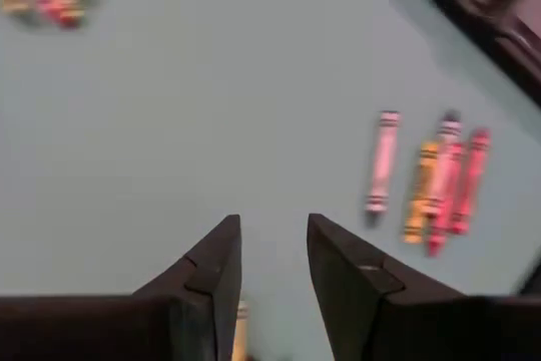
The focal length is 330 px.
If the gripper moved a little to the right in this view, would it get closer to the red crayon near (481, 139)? Yes.
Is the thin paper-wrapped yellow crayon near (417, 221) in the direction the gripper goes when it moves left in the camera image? No.
